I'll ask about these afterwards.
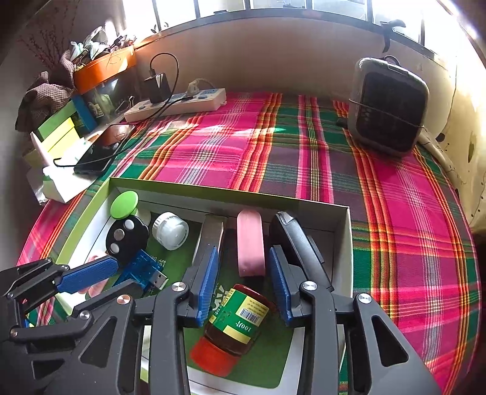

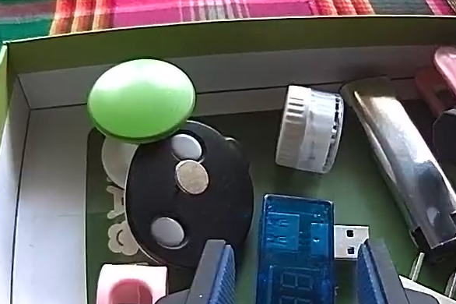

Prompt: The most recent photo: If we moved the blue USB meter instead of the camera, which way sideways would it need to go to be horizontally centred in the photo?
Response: left

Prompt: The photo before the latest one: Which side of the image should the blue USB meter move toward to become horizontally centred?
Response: right

